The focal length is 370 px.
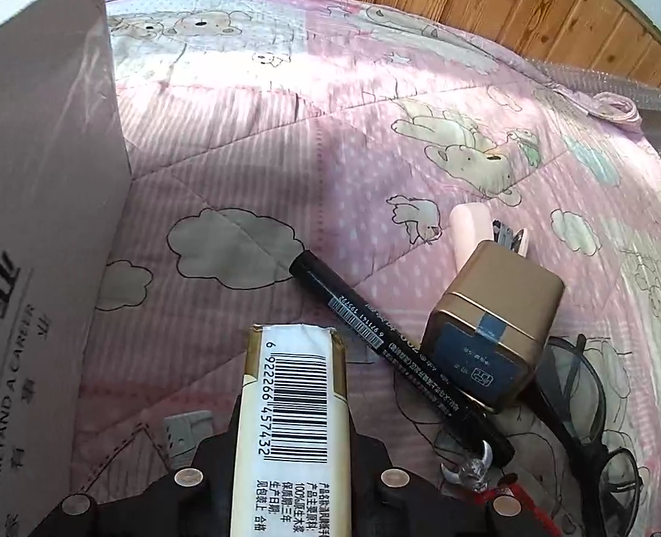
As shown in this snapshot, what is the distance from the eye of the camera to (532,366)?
0.406ft

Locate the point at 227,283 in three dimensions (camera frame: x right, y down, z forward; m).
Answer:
(-0.046, 0.006, 0.163)

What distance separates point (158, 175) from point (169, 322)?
91mm

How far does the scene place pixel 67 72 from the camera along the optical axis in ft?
0.28

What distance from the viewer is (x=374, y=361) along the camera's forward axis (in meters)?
0.16

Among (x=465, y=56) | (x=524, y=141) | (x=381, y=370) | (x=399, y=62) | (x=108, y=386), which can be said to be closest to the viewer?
(x=108, y=386)

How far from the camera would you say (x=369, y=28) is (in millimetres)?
381

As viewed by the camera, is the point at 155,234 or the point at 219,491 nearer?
the point at 219,491

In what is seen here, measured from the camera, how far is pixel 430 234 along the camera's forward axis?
8.23 inches

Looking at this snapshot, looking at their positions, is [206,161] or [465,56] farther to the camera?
[465,56]

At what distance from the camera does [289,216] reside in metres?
0.19

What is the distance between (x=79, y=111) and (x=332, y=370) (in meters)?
0.12

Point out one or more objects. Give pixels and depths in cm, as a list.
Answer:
- cream tissue pack (291,476): 6.4 cm

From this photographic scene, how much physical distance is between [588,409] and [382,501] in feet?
0.59

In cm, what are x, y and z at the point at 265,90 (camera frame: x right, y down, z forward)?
(-4.5, -13.4, 25.4)

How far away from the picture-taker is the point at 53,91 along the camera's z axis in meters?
0.08

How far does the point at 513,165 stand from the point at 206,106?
24.3cm

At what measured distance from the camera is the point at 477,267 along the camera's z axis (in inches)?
5.84
